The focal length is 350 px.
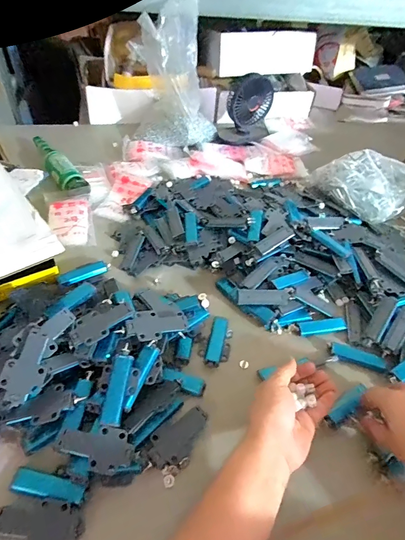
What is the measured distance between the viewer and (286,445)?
0.338 metres

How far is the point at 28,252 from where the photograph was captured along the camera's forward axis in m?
0.428

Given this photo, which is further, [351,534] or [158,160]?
[158,160]

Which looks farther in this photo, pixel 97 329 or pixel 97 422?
pixel 97 329

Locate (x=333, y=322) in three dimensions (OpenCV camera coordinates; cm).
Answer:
(19.7, 7.9, 52.4)

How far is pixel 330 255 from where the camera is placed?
57.1cm

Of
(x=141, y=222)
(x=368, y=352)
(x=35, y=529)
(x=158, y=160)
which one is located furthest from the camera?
(x=158, y=160)

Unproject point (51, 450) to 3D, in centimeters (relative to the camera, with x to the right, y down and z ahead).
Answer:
(-16.6, 19.8, 38.0)

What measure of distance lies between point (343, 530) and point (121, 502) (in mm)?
246

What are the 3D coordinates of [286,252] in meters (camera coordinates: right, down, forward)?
(0.144, -0.030, 0.601)

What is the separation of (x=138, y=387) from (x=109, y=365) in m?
0.042

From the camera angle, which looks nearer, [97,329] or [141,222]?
[97,329]

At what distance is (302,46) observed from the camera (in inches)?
39.10

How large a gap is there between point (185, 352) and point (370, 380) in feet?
0.832

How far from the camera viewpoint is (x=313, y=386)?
419mm

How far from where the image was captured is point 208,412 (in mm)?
420

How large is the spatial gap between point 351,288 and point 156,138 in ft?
1.888

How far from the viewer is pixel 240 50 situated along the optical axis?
967mm

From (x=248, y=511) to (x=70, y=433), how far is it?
195 millimetres

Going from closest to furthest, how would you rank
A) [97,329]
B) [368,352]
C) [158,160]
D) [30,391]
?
1. [30,391]
2. [97,329]
3. [368,352]
4. [158,160]

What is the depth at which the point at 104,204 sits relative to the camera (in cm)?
67.4

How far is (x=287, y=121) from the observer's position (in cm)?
101.2
